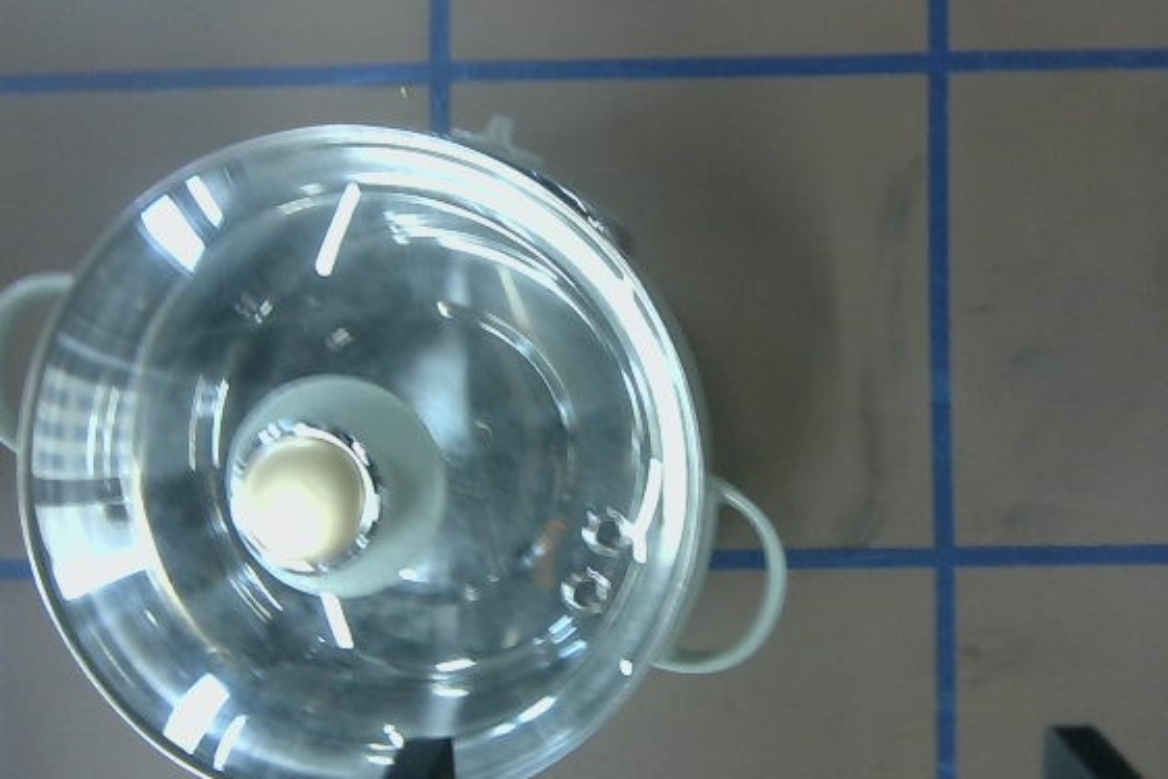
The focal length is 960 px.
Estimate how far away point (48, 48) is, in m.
0.472
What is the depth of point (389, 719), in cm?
36.7
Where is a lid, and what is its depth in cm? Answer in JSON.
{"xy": [366, 470], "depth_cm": 29.4}
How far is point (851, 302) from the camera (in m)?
0.471
